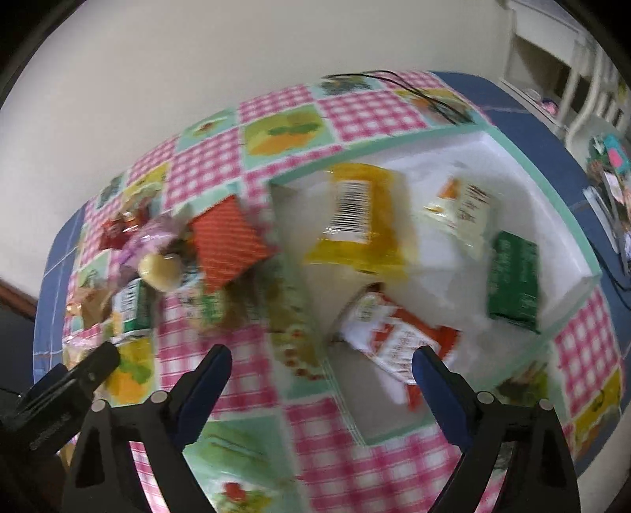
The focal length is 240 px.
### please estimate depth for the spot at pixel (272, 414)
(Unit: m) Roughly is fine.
Roughly 0.16 m.

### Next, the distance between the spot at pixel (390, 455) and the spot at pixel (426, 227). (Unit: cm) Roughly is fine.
About 19 cm, straight-line.

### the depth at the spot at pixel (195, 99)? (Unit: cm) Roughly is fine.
I'd estimate 30 cm.

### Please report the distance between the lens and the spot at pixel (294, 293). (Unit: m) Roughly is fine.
About 0.20 m.

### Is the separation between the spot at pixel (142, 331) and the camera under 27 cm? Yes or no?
Yes.

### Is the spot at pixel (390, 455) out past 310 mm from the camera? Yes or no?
No.

